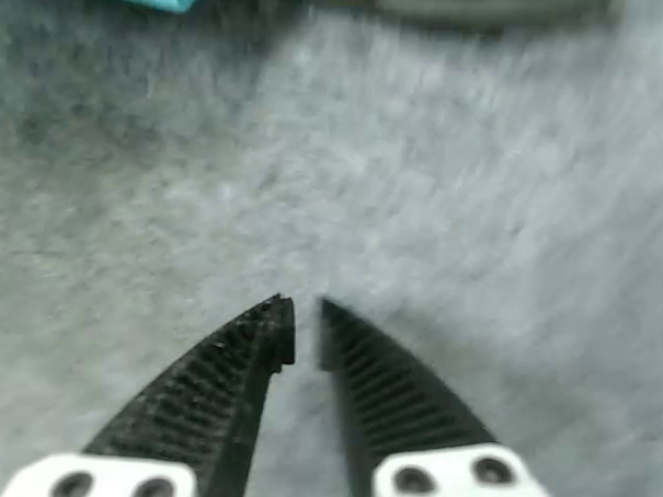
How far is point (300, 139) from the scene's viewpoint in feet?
0.510

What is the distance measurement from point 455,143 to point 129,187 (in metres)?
0.102

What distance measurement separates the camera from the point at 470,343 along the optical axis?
0.148m

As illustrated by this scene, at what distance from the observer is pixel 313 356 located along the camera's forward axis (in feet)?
0.478

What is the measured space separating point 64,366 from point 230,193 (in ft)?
0.228

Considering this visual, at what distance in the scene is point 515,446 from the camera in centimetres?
14.4

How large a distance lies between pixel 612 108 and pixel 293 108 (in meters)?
0.100

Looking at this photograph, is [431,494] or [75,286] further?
[75,286]

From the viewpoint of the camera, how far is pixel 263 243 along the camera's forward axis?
0.151 metres

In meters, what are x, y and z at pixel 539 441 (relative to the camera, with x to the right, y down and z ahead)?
(0.059, 0.055, 0.144)

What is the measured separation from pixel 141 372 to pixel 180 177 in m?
0.059

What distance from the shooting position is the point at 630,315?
5.92 inches

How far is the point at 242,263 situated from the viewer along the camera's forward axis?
0.491ft

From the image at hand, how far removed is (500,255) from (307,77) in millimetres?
82

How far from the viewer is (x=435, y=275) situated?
151mm

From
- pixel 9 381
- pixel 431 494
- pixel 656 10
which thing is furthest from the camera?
pixel 656 10

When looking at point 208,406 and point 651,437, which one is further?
point 651,437

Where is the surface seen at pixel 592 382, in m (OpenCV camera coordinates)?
(0.076, 0.039, 0.147)

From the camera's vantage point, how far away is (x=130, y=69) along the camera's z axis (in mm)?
157

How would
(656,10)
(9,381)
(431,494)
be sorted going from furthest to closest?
1. (656,10)
2. (9,381)
3. (431,494)

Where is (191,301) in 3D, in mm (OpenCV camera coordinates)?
(-42, 16, 147)

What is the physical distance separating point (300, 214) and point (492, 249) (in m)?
0.059

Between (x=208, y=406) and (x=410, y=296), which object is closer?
(x=208, y=406)
